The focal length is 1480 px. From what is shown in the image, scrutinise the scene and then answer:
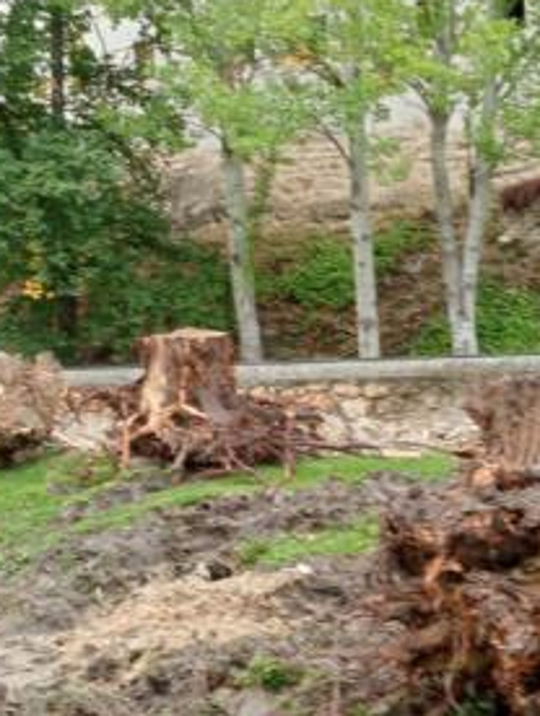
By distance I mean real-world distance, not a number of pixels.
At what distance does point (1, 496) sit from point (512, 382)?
19.1 feet

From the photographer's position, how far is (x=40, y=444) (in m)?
14.5

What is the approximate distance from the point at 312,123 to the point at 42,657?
10.6m

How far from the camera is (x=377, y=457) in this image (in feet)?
43.2

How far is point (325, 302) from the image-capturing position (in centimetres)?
2259

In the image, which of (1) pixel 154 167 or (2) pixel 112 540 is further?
(1) pixel 154 167

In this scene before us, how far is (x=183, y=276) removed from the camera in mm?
23110

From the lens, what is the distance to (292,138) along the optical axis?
60.9ft

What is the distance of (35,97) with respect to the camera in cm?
2276

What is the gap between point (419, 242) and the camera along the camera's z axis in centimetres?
2289

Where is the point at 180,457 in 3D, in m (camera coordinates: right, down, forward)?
(-0.76, 0.85, 12.64)

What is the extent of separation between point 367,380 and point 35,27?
33.6 feet

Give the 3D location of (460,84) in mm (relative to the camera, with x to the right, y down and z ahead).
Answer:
(2213, -3175, 17274)

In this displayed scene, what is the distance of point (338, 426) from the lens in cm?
1409

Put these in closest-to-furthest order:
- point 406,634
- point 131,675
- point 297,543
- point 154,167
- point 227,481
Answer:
point 406,634
point 131,675
point 297,543
point 227,481
point 154,167

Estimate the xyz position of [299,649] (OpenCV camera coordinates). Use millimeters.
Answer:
(146, 1429, 7225)

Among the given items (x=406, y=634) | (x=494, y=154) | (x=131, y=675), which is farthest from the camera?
(x=494, y=154)

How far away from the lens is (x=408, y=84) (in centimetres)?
1845

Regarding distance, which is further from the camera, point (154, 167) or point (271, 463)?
point (154, 167)

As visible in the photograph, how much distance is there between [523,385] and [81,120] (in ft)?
49.3

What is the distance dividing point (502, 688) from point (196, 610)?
12.9 feet

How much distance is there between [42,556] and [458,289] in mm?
9541

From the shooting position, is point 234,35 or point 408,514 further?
point 234,35
